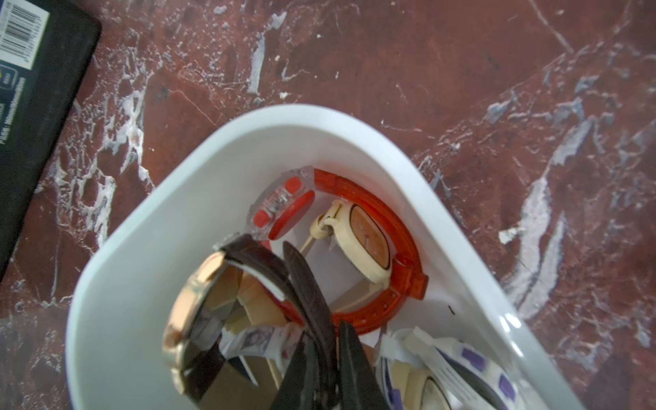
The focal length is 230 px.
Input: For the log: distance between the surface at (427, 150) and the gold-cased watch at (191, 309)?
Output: 12.2 centimeters
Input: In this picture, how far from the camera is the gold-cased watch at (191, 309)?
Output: 8.3 centimeters
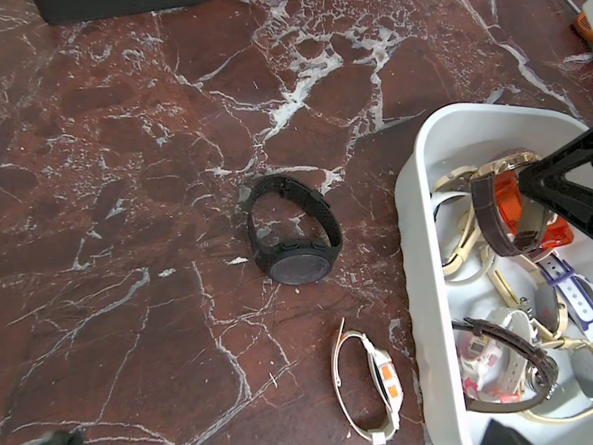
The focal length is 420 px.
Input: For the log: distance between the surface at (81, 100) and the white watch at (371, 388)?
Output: 29.2 centimeters
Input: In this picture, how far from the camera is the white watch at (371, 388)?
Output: 29.2 centimeters
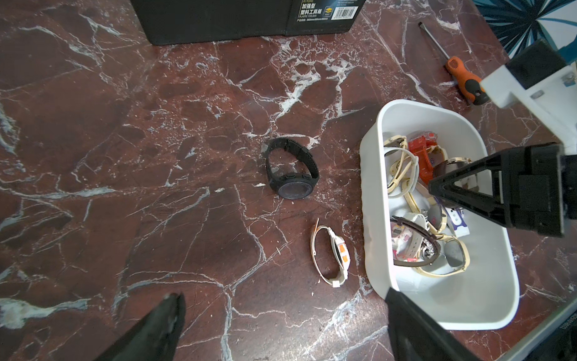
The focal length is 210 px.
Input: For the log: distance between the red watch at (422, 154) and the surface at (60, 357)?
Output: 44.4 centimeters
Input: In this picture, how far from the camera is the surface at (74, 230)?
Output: 20.9 centimeters
